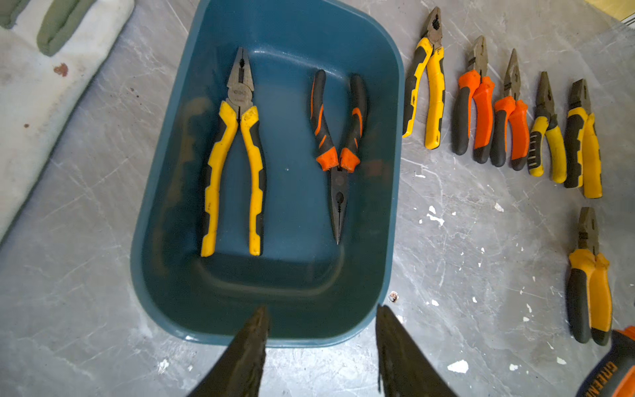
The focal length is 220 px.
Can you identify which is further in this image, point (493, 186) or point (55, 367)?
point (493, 186)

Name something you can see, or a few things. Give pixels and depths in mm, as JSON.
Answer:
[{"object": "table", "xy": [463, 247], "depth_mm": 258}]

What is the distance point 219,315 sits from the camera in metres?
0.151

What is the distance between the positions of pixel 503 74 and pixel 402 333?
0.395 meters

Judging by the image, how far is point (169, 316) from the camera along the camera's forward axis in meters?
0.122

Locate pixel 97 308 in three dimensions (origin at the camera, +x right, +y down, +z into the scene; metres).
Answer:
(-0.168, 0.083, 0.167)

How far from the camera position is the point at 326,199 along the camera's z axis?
0.730 feet

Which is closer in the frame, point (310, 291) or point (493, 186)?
point (310, 291)

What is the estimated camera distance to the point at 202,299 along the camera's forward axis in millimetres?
164

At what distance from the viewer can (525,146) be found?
28.6 centimetres

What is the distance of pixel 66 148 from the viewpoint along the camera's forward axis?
0.176 metres

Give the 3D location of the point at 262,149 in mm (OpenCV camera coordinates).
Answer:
(-52, -37, 203)

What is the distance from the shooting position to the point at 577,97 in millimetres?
339

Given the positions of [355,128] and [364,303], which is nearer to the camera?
[364,303]

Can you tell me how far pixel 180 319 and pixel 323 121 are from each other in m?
0.182

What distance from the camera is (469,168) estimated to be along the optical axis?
27.6 centimetres

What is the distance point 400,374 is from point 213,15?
0.224 metres

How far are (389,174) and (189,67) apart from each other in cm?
15.8
